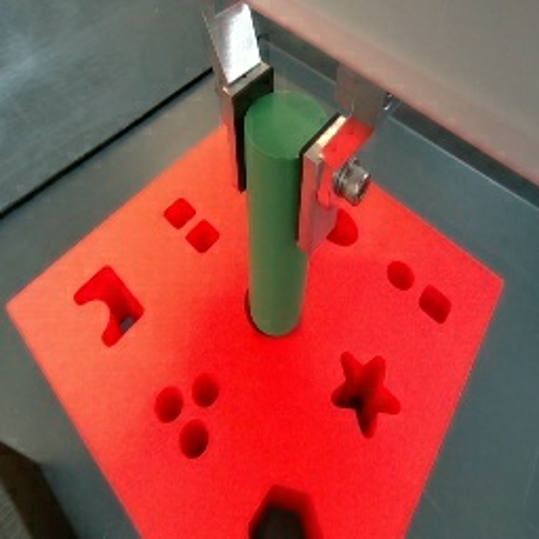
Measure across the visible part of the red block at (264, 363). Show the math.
True span ≈ 24.8 cm
Edges: (40, 276), (444, 434)
Apparent span = √((444 - 40)² + (434 - 276)²) = 434 px
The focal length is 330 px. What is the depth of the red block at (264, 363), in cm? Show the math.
Distance from the camera = focal length × true span / apparent span = 330 × 24.8 / 434 = 18.9 cm
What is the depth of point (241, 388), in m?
0.180
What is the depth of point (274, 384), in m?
0.181
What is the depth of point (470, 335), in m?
0.199
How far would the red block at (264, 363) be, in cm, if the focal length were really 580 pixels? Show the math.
Distance from the camera = focal length × true span / apparent span = 580 × 24.8 / 434 = 33.1 cm
